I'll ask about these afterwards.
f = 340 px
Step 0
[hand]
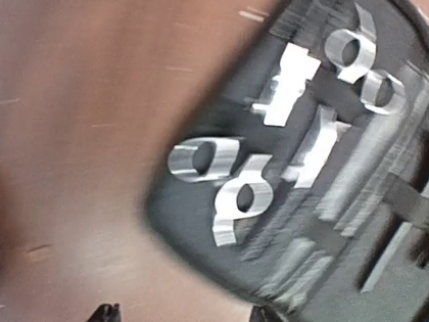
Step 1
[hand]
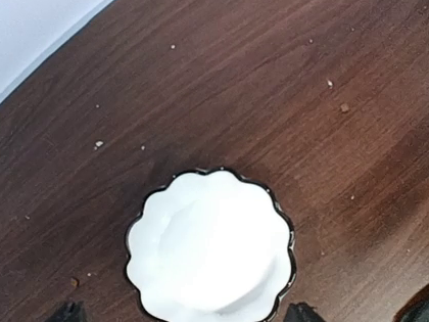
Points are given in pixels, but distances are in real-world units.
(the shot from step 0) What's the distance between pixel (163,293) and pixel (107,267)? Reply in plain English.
They're about 4.2 cm apart.
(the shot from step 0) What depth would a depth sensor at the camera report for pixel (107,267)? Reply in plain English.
21.7 cm.
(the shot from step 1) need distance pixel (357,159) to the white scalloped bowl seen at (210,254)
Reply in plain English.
Around 15.7 cm, point to point.
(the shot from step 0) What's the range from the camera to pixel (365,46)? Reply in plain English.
Approximately 19.7 cm.
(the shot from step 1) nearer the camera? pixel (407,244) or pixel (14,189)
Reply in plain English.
That's pixel (407,244).
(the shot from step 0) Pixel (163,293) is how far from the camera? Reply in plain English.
Somewhere near 22.0 cm.
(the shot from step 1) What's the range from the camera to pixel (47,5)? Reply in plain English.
I'd estimate 38.5 cm.
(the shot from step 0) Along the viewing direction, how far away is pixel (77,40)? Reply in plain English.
It's roughly 19.7 cm from the lens.
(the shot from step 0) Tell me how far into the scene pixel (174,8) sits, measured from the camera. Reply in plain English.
Pixel (174,8) sits about 19.7 cm away.
